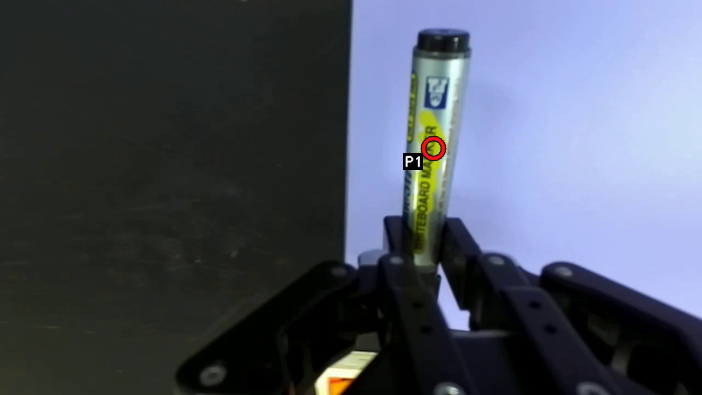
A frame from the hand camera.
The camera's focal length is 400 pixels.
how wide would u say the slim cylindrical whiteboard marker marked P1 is approx. 1.7 cm
